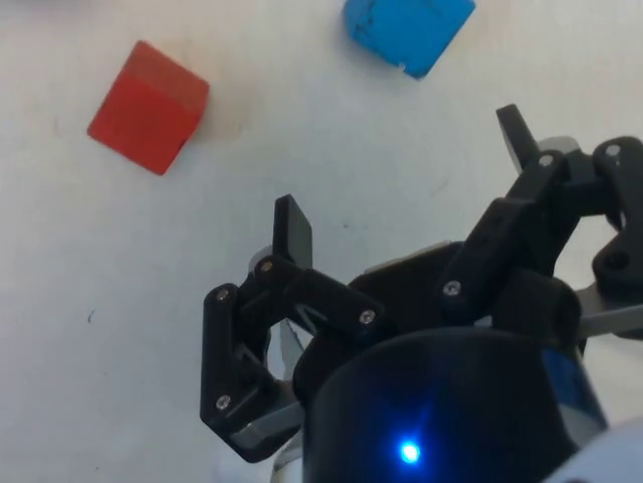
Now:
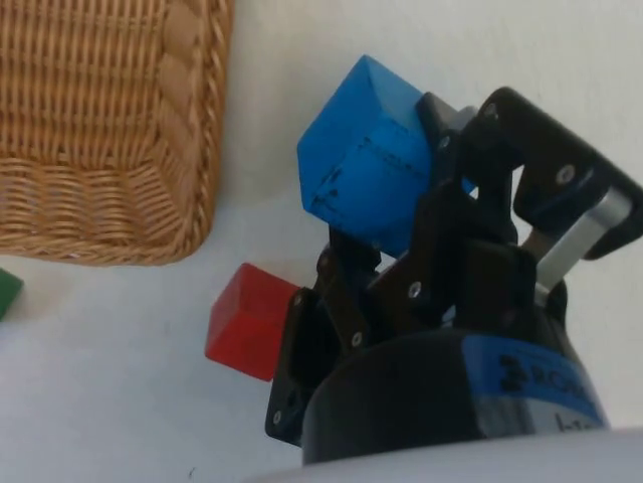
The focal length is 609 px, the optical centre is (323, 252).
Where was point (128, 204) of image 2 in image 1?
out of view
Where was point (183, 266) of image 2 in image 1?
[71, 40]
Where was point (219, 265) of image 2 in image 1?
[112, 42]
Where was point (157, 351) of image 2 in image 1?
[46, 154]
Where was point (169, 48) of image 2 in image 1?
out of view
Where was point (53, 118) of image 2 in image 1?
out of view
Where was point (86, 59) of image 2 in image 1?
out of view
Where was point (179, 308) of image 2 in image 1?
[69, 97]
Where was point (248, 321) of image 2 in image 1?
[135, 87]
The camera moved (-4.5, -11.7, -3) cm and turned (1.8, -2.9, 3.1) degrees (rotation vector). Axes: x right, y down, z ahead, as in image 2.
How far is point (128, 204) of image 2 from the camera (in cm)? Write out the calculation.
Match in image 1: out of view, so can't triangulate
Depth ≈ 34.4 cm
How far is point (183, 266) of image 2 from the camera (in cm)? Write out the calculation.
Match in image 1: (71, 40)
Lens distortion: small
Corrected for the turn = (71, 40) rotated by (-1.8, 2.9, -3.1) degrees = (98, 78)
Parallax in y = 78 − 266 = -188 px
Pixels from centre = 78 − 252 = -174 px
Depth = (focal length × move down − pixels from centre × move ahead) / parallax = (609 × (-11.7) − (-174) × (-3)) / (-188) = (-7125.3 − 522) / (-188) = -7647.3 / (-188) = 40.7 cm
